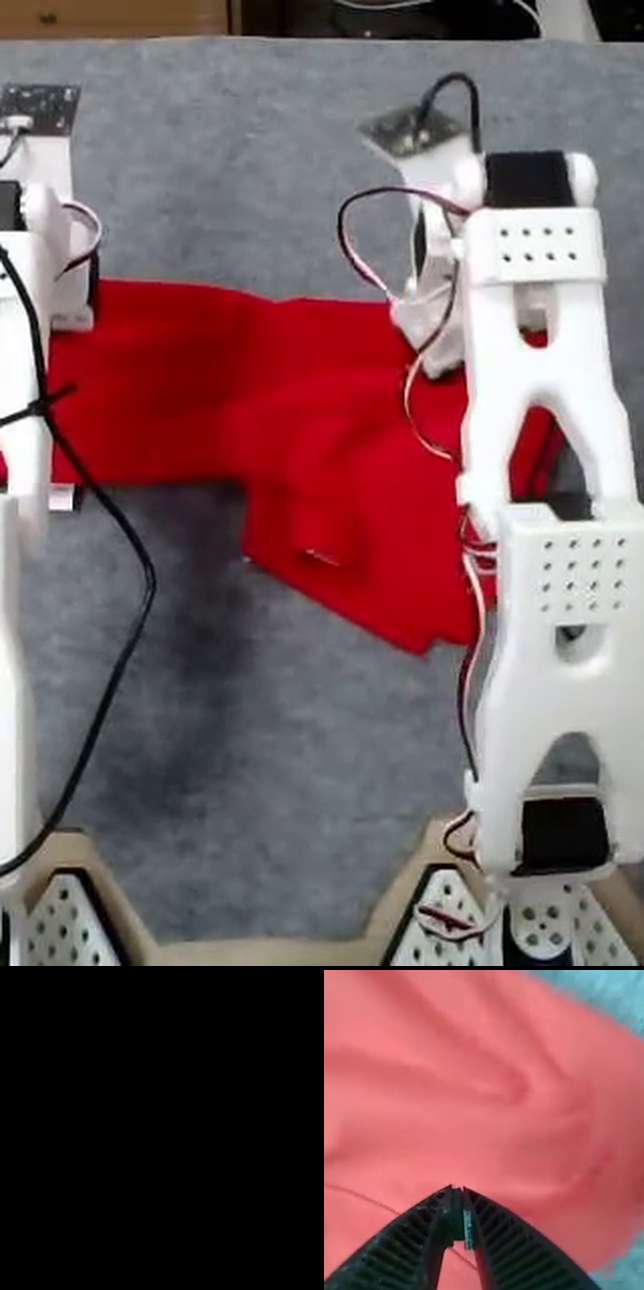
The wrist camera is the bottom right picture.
Prompt: depth from camera for the cloth at (432, 1070)
(Unit: inches) Number only.
Response: 5.9

Prompt: Is the spot at pixel (332, 1268) more distant from the camera than 3.1 inches? (yes/no)
Response: yes

Prompt: I need the depth offset of the spot at pixel (557, 1149) relative to the spot at pixel (640, 1007), please. (Unit: inches) Number only.
Response: 0.9

